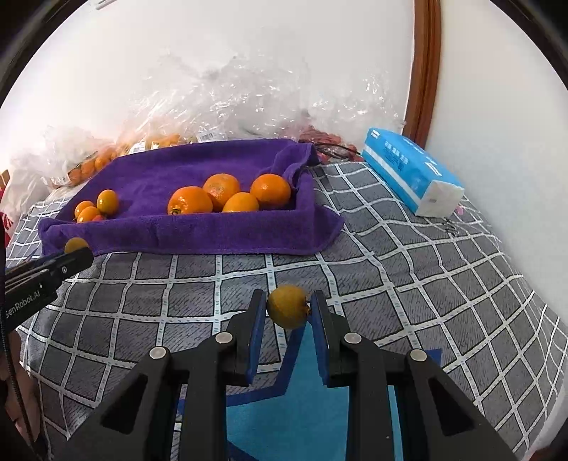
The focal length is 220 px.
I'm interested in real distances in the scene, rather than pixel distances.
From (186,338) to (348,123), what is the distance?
0.430 m

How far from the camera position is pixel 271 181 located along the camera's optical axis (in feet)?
0.677

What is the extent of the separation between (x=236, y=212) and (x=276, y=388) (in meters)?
0.130

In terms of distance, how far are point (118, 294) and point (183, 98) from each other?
1.255 ft

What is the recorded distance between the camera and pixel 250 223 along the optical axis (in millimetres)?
170

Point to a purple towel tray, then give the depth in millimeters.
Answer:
(199, 233), 170 millimeters

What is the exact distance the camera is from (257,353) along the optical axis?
0.259ft

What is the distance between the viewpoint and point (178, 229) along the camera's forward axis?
16.6 cm

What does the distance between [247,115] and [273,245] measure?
26.1 centimetres

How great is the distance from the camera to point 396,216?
0.219 metres

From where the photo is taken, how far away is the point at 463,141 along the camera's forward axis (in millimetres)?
329

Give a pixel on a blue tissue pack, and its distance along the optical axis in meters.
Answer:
(411, 175), 0.227 meters

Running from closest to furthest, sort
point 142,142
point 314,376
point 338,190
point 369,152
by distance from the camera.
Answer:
point 314,376 → point 338,190 → point 369,152 → point 142,142

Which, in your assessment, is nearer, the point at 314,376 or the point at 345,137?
the point at 314,376

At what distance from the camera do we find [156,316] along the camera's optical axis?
134 millimetres

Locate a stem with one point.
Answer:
(308, 310)

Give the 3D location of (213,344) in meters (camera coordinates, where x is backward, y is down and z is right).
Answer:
(-0.071, 0.038, -0.028)

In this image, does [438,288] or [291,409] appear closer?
[291,409]

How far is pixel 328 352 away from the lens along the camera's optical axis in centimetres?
7.1

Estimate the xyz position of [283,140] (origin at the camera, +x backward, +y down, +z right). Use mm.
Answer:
(-314, -157, -7)
